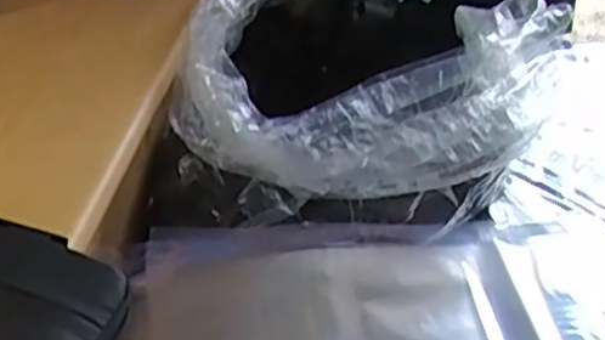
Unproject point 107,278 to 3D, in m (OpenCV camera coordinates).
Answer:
(-0.106, 0.059, 0.416)

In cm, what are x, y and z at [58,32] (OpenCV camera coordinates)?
(-21.1, -12.0, 66.2)

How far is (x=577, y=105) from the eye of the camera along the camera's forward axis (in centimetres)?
91.7

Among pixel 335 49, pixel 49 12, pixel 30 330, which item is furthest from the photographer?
pixel 335 49

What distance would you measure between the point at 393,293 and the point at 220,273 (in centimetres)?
14.3

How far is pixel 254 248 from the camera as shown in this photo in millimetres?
621

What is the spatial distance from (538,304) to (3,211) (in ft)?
1.346

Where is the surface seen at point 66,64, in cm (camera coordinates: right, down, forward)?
(-19.3, -8.6, 62.5)

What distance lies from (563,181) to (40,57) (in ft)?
1.749

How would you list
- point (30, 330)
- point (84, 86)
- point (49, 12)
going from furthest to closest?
1. point (49, 12)
2. point (84, 86)
3. point (30, 330)

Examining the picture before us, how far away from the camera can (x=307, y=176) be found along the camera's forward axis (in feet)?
1.963

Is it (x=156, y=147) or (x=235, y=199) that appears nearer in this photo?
(x=235, y=199)

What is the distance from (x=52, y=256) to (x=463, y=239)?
393 millimetres

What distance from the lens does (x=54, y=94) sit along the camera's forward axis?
1.932 feet

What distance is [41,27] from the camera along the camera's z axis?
66.6 cm

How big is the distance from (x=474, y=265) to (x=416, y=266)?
51 millimetres

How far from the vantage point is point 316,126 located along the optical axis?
59.0cm

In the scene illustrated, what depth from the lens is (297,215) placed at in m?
0.634

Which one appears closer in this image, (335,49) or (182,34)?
(182,34)

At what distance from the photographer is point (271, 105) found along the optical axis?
0.763 m

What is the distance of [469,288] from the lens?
0.628 m

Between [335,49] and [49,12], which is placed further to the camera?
[335,49]

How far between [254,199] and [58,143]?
160 mm
